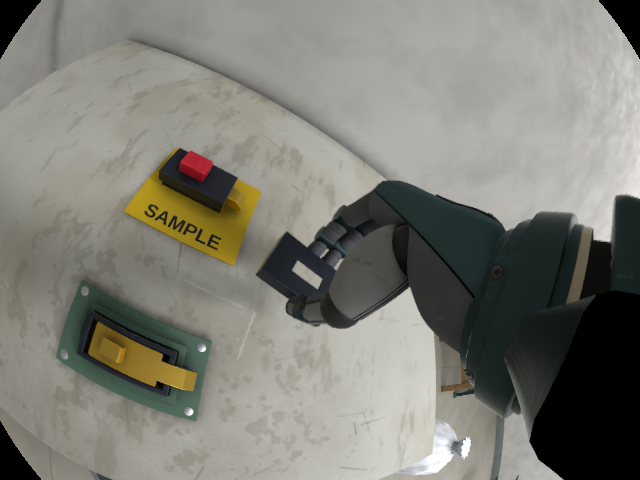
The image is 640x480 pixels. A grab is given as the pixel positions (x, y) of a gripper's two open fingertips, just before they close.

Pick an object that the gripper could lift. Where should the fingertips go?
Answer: [[120, 403], [145, 304]]

